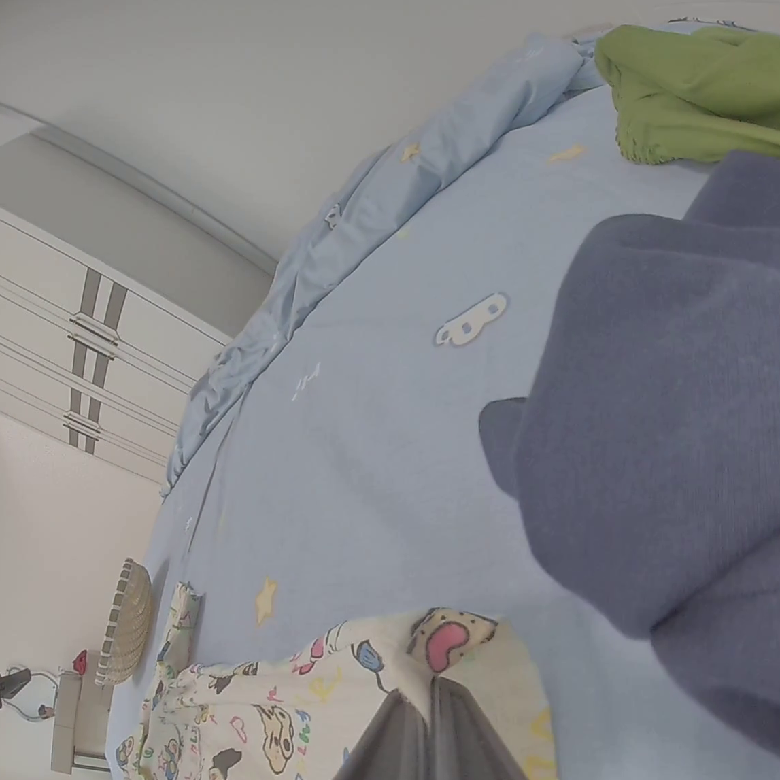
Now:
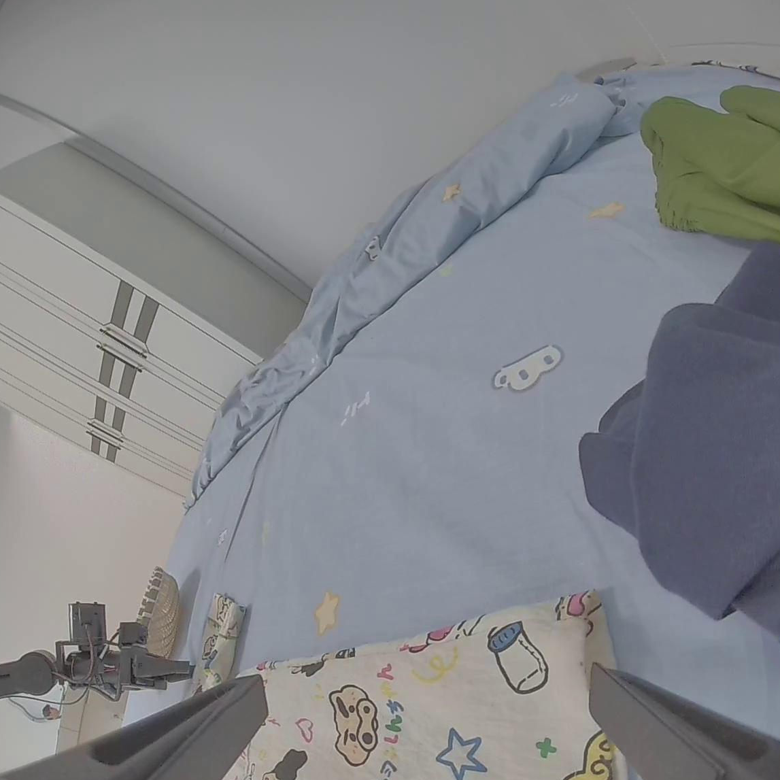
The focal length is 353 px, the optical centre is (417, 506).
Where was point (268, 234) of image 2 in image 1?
[238, 213]
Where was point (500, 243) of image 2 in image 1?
[458, 199]
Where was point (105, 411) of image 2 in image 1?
[81, 403]
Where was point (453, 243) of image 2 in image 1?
[412, 205]
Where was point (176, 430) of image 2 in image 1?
[152, 418]
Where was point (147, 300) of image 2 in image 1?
[115, 286]
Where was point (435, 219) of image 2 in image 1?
[393, 181]
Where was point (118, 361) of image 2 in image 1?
[90, 351]
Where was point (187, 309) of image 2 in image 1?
[156, 294]
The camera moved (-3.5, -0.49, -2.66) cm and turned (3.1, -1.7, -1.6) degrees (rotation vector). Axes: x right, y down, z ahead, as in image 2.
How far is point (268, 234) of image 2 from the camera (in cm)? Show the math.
Match in image 1: (238, 213)
Lens distortion: too large to triangulate
Estimated depth ≈ 125.5 cm
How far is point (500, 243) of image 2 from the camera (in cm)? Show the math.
Match in image 1: (458, 199)
Lens distortion: too large to triangulate
Estimated depth ≈ 34.9 cm
